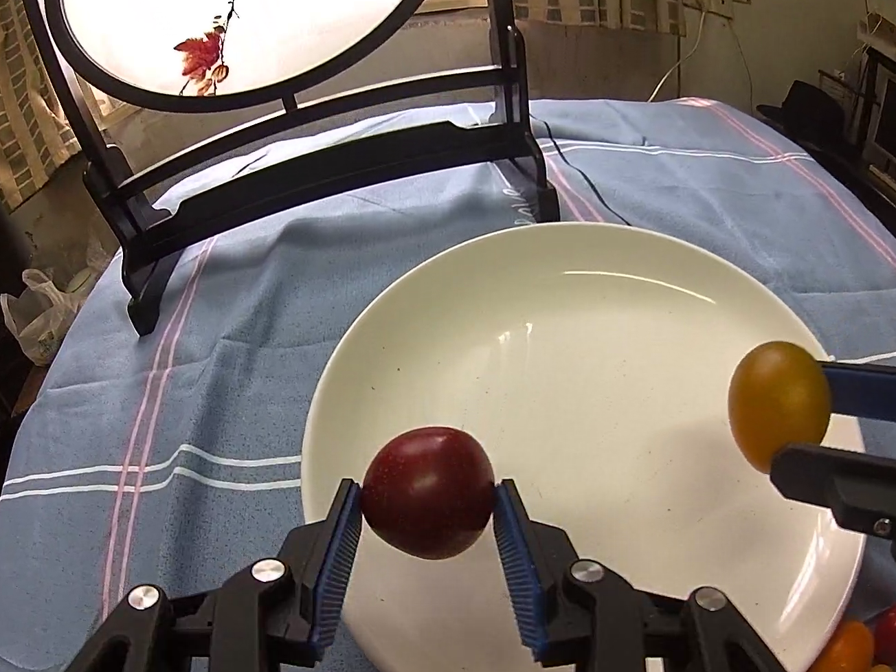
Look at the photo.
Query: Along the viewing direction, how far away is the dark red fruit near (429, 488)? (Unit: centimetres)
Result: Roughly 10.7 centimetres from the viewpoint.
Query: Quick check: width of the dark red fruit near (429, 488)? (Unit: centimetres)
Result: Roughly 3.7 centimetres.
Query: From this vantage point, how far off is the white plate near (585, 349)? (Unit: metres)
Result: The white plate near (585, 349) sits about 0.203 metres away.
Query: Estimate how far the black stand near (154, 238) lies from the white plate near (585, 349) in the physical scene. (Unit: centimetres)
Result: approx 35.8 centimetres
